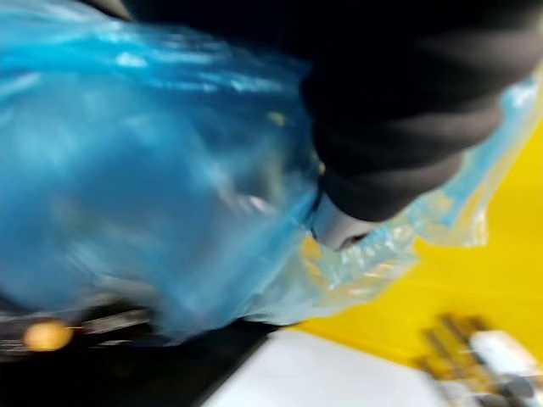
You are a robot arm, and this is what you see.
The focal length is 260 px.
**Question:** Pick the nearer of pixel (66, 289) and pixel (23, 80). Return JSON.
**Answer:** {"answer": "pixel (23, 80)"}

**Question:** Measure how far pixel (66, 289) and pixel (169, 40) are from each other. In cm, please. Roughly is fine. Return JSON.
**Answer:** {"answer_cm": 11}

**Question:** Distance of pixel (44, 25) from the lens in cm? Roughly is fine. Return JSON.
**Answer:** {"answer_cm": 7}

**Question:** Depth reading at pixel (169, 40) in cm? Roughly is fine. Return JSON.
**Answer:** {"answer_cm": 7}

**Question:** Estimate depth: pixel (218, 166). In cm, please. Roughly is fine. Return JSON.
**Answer:** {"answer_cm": 9}

